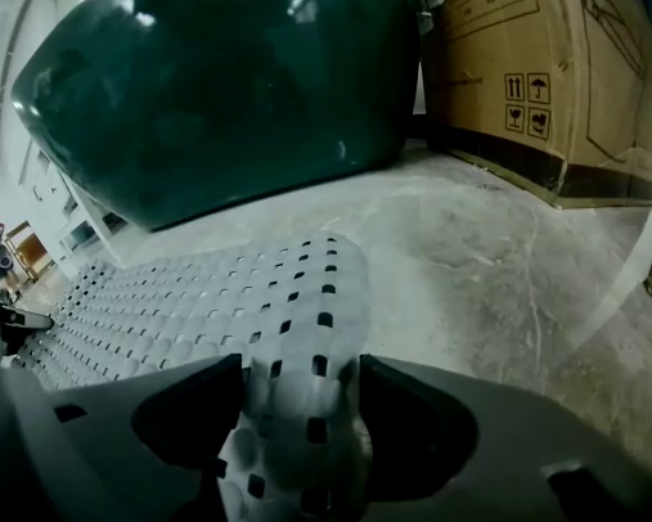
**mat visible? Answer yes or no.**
Yes

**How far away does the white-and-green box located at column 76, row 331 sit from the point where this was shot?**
White-and-green box not visible

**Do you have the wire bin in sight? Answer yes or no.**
No

